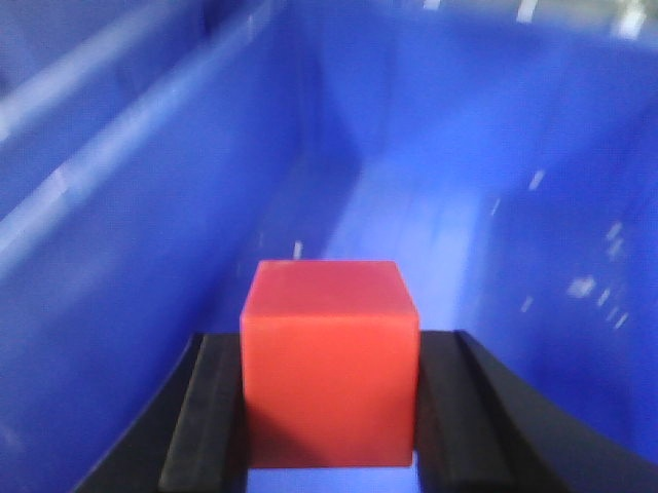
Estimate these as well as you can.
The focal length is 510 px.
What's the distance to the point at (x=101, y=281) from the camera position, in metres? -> Approximately 0.276 m
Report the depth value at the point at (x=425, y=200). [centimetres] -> Approximately 48.9 cm
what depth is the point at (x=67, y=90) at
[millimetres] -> Approximately 317 mm
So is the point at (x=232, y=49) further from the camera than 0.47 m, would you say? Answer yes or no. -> No
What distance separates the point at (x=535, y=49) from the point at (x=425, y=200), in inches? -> Approximately 6.3 in
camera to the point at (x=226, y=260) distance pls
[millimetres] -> Approximately 418 mm
